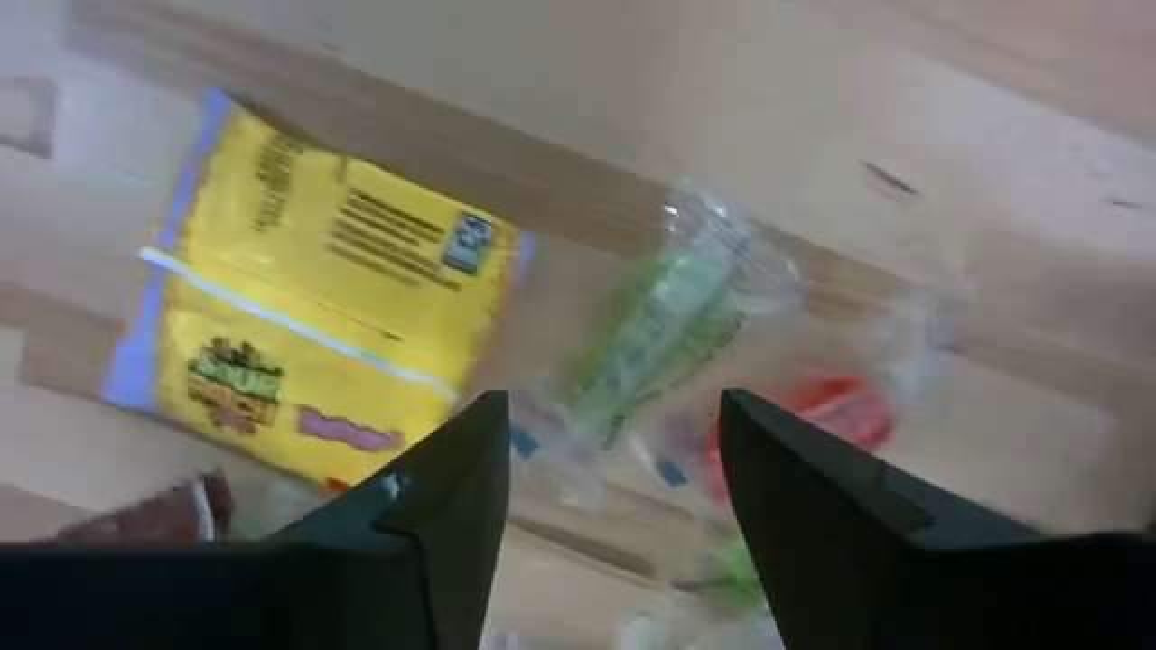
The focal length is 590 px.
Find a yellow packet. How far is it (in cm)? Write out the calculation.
Pixel: (311, 343)
Endpoints: (161, 246), (470, 371)
Apparent span = √((470 − 161)² + (371 − 246)²) = 333 px
True span ≈ 7.7 cm
Distance from the camera = focal length × true span / apparent span = 590 × 7.7 / 333 = 13.6 cm
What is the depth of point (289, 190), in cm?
12.8
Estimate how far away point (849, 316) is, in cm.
13.4
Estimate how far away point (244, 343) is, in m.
0.135
